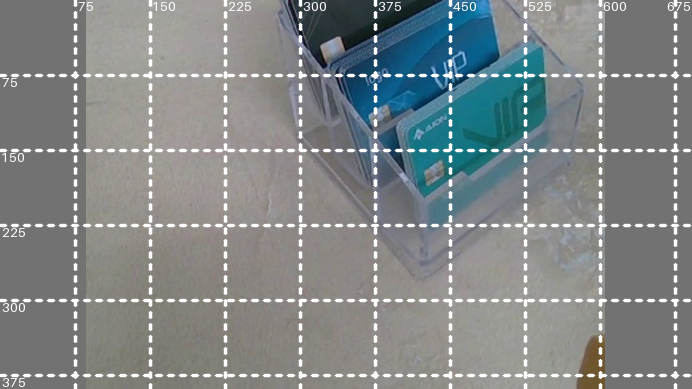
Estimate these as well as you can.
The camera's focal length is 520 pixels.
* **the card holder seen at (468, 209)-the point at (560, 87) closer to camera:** The card holder seen at (468, 209)
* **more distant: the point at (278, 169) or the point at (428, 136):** The point at (278, 169)
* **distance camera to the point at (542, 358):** 223 mm
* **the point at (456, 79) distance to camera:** 237 mm
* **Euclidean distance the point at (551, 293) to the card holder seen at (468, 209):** 52 mm
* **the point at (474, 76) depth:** 224 mm
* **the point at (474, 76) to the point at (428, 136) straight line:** 37 mm
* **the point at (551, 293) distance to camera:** 237 mm
